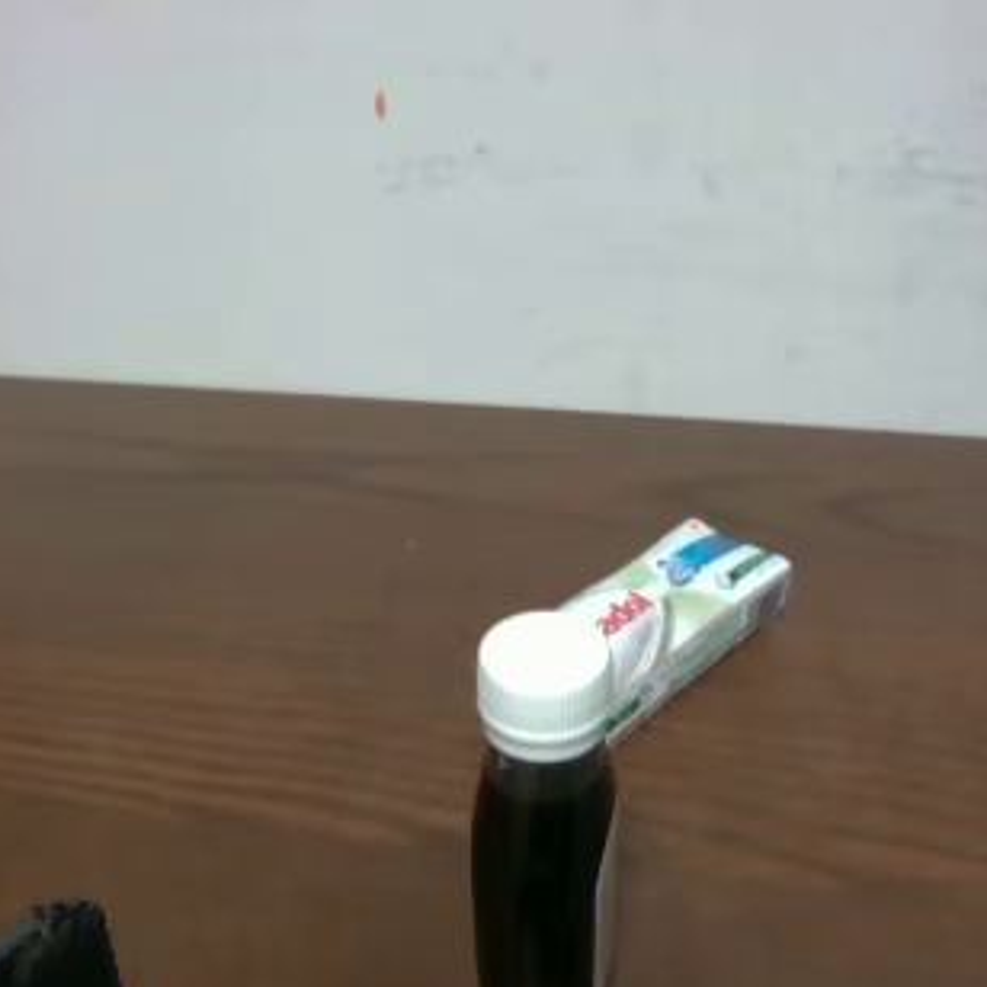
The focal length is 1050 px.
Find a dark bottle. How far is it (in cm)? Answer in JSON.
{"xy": [549, 780], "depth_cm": 23.4}
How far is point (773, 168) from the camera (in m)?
0.54
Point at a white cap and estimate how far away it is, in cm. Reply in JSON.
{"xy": [549, 677], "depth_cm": 22.7}
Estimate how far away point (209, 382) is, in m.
0.65
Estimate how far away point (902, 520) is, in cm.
51.4
